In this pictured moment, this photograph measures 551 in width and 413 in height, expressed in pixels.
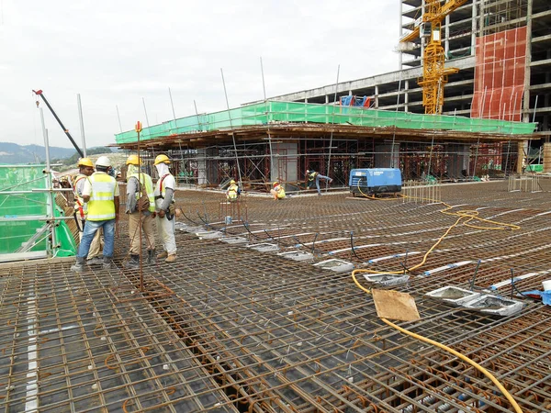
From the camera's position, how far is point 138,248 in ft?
19.1

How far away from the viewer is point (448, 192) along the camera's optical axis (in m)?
19.0

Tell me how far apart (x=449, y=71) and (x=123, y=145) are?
3613cm

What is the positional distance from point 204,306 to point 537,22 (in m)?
52.4

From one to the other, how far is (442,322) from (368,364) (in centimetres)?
117

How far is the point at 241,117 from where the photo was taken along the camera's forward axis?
18359 mm

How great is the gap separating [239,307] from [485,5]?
5899cm

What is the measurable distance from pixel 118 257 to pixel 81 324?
8.87 ft

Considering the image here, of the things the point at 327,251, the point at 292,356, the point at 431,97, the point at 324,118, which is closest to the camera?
the point at 292,356

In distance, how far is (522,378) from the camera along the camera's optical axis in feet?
8.80

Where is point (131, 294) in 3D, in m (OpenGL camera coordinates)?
(-1.69, -1.03, -4.51)

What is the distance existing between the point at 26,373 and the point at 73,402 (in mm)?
630

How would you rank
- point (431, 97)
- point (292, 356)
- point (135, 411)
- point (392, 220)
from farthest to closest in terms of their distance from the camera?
point (431, 97), point (392, 220), point (292, 356), point (135, 411)

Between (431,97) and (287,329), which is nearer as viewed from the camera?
(287,329)

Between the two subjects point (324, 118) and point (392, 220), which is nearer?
point (392, 220)

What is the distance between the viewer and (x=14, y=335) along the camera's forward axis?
3.50 metres

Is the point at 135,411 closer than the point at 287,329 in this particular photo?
Yes

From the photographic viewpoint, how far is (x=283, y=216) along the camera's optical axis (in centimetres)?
1105

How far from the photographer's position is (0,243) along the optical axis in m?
7.47

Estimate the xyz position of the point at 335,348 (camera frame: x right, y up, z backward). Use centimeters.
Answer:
(50, -118, -318)

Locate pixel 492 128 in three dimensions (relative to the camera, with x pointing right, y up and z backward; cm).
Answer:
(1594, 576, -2808)

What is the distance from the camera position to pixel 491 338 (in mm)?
3270

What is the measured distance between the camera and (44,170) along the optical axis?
21.9 ft
